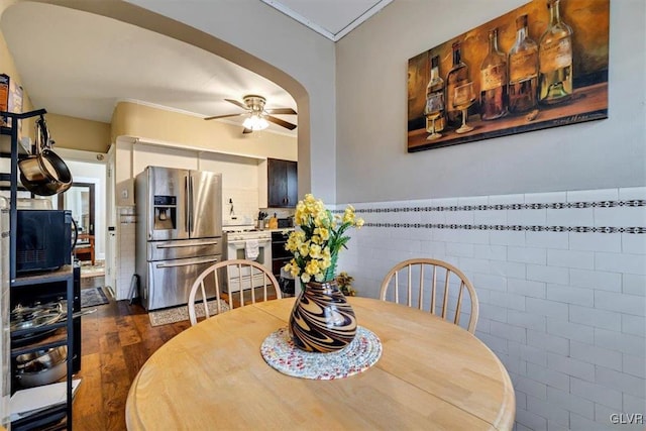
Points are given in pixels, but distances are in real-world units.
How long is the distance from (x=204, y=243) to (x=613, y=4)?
3926mm

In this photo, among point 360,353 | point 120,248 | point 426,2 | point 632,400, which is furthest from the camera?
point 120,248

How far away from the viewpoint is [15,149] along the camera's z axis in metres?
1.30

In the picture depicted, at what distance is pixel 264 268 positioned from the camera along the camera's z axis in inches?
60.0

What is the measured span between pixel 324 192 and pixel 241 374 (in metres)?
1.64

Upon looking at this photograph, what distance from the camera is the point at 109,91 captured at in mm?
3293

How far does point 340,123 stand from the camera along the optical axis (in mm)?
2291

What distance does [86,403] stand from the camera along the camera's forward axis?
169 centimetres

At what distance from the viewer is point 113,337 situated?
259 centimetres

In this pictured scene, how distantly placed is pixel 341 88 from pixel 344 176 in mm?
723

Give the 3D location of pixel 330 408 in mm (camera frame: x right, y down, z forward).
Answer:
(17, 422, 613)

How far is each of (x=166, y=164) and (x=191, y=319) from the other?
3461 mm

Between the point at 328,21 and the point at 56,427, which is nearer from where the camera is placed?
the point at 56,427

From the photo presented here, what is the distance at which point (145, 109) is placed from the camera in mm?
3674

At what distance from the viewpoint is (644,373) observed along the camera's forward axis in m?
1.06

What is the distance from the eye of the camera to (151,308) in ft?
10.7

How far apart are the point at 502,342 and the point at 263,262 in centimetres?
345

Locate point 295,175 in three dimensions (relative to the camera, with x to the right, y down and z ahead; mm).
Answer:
(-506, -737, 5105)

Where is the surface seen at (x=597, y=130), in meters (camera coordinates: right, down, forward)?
(1.15, -0.36, 1.17)

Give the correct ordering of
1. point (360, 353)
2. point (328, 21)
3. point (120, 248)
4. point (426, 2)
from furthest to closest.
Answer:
1. point (120, 248)
2. point (328, 21)
3. point (426, 2)
4. point (360, 353)

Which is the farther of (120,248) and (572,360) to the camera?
(120,248)

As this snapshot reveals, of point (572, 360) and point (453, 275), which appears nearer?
point (572, 360)

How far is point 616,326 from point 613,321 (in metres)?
0.02
